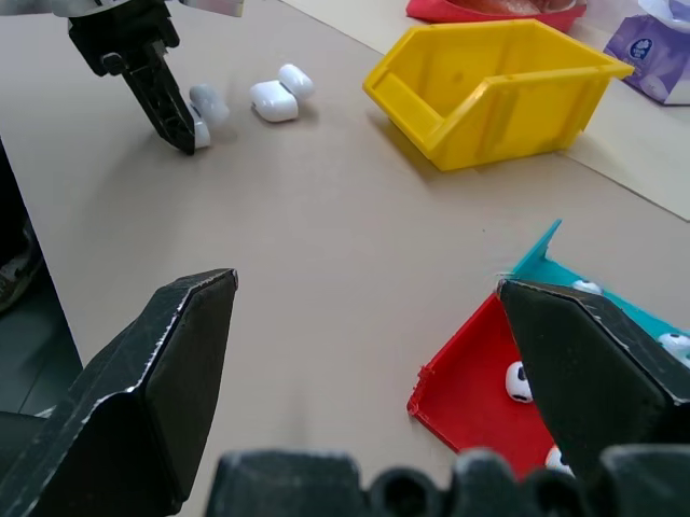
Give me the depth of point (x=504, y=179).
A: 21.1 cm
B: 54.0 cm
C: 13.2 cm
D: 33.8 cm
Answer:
D
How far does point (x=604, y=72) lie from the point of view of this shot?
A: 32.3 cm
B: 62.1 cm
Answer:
A
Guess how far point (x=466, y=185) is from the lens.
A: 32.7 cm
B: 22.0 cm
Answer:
A
